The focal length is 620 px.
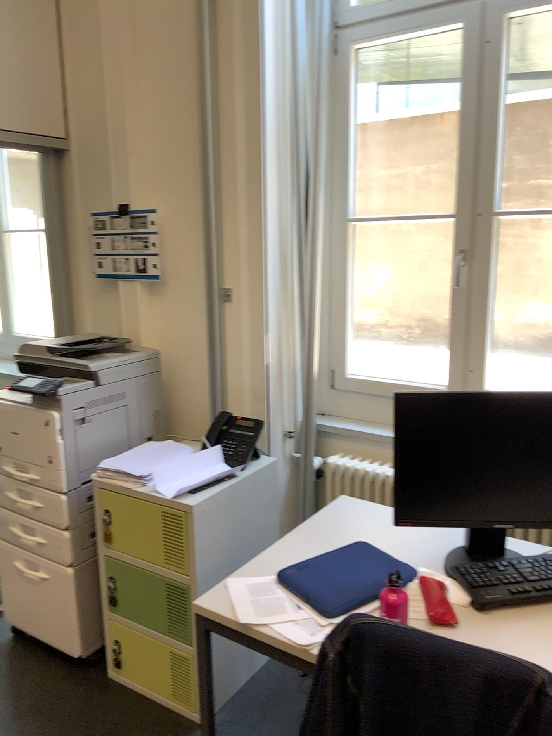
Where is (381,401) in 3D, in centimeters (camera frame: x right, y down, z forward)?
(49, 16, 283)

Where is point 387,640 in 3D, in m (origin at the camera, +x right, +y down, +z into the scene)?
(0.19, 0.46, 1.04)

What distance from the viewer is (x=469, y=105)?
2.34m

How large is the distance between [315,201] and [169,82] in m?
0.75

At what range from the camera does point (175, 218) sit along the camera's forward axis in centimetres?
259

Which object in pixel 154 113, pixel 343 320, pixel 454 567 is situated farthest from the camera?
pixel 343 320

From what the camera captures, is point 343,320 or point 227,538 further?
point 343,320

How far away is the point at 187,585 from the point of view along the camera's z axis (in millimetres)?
2064

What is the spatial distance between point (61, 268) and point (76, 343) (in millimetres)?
588

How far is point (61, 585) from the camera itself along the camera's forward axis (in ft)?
7.89

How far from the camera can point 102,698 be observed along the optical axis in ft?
7.44

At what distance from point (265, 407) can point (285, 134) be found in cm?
112

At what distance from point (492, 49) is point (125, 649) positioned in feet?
8.62

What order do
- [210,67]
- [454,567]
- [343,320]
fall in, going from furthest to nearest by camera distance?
[343,320]
[210,67]
[454,567]

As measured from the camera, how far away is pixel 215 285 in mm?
2520

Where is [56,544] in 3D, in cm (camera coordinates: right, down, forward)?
(-84, 68, 238)

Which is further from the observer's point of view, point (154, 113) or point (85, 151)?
point (85, 151)

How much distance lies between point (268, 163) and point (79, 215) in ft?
3.32

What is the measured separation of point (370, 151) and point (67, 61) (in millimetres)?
1457

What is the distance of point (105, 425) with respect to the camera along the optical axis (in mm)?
2387

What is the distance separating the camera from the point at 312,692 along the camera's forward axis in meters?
1.15

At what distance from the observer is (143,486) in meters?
2.14

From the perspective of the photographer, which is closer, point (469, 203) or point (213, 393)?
point (469, 203)
